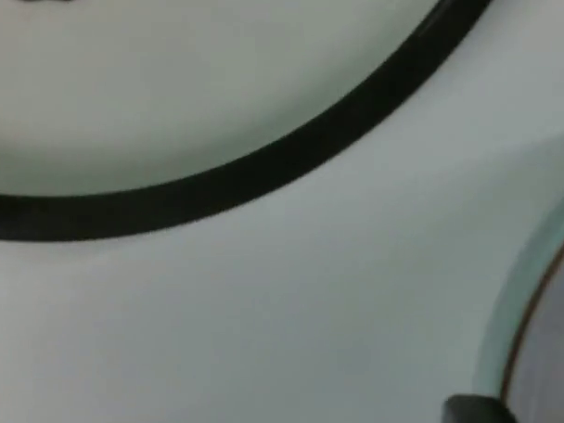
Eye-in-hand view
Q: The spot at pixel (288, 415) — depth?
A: 18.1 cm
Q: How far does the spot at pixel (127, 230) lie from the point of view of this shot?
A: 15.1 cm
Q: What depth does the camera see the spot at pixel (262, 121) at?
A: 16.4 cm
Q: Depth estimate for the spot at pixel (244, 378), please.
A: 17.9 cm
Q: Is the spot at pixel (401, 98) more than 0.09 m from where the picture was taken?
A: Yes
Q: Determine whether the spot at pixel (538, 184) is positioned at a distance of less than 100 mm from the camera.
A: No
